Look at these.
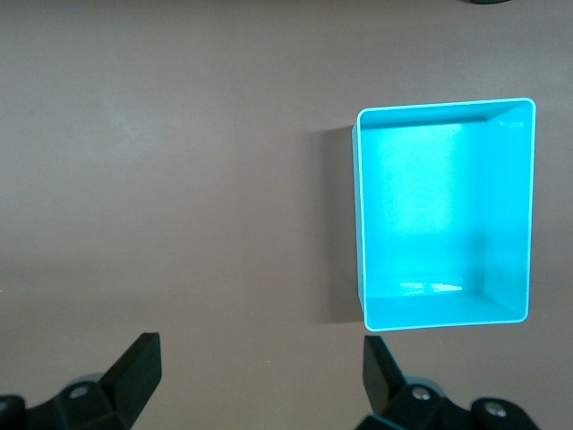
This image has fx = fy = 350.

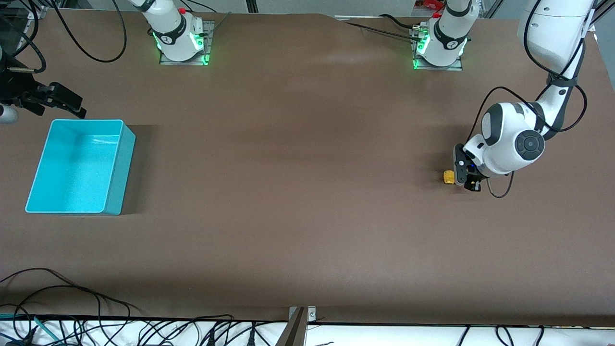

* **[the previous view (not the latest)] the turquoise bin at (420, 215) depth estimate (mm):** 588
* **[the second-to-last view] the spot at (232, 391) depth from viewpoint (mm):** 639
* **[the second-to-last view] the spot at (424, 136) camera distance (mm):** 568
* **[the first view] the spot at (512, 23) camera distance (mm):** 540
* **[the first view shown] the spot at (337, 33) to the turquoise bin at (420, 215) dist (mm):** 326
